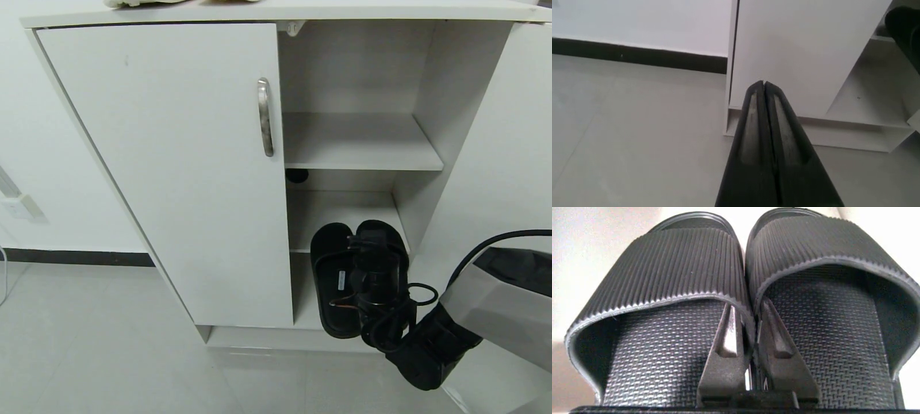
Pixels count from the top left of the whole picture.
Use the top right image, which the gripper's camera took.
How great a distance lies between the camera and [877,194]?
0.54 metres

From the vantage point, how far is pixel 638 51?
654mm

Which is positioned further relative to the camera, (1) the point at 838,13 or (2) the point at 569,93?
(2) the point at 569,93

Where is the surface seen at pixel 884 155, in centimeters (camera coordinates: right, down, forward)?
(37.8, 13.4, 60.3)

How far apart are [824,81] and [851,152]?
274 mm

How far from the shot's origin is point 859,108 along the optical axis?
52.5 centimetres

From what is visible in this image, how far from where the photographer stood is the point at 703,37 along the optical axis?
62.1 centimetres

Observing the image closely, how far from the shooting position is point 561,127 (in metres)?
0.56

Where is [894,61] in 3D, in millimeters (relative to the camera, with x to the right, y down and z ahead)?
(389, -103, 575)

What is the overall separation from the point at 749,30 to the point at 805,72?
0.406 ft

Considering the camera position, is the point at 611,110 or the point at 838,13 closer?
the point at 838,13

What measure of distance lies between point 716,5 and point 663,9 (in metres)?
0.13

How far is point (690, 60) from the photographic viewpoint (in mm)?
664

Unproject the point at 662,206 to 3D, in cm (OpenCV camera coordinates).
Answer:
(-14.3, 20.2, 48.0)

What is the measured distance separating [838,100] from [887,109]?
0.381 feet

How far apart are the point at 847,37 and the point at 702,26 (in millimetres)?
363

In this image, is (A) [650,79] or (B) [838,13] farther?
(A) [650,79]

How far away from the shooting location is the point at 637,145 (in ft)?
1.80

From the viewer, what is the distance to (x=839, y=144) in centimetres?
59.4

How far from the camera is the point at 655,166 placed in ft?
1.72

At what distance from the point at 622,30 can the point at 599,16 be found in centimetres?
5.6
